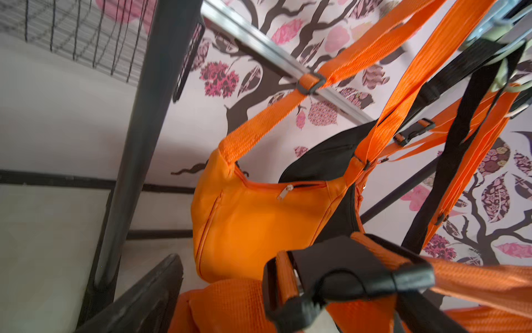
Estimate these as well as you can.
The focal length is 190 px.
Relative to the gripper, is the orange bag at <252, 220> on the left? Yes
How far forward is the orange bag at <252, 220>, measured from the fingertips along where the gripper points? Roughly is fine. ~18 cm
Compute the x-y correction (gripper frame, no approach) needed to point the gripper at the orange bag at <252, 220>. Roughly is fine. 3 cm left / 15 cm down
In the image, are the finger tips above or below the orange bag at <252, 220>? Below
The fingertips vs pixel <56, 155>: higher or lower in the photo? Lower
